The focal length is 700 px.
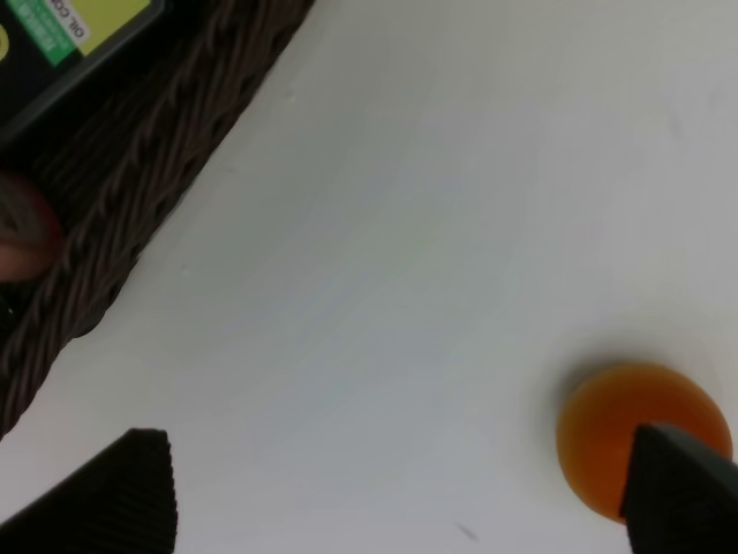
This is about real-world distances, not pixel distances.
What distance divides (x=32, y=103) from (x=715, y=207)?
27.1 centimetres

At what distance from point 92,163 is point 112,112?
2.4 cm

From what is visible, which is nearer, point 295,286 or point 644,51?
point 644,51

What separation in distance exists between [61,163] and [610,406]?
0.823 feet

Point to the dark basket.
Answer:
(128,196)

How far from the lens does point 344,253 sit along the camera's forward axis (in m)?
0.323

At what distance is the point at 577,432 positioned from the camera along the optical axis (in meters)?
0.293

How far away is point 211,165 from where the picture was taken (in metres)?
0.322

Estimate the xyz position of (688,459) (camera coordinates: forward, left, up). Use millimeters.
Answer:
(103, -46, -26)

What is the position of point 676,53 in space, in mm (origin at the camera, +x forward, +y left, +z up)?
(287, -123, 93)

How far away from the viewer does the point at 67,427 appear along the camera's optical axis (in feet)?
1.178

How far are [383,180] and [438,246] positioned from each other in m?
0.039

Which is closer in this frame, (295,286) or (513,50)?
(513,50)

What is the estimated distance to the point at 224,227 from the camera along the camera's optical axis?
32.8cm

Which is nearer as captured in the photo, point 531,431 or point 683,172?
point 683,172

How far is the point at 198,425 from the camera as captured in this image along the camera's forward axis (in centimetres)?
35.0

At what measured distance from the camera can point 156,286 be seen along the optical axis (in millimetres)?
338

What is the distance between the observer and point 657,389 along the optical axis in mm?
281
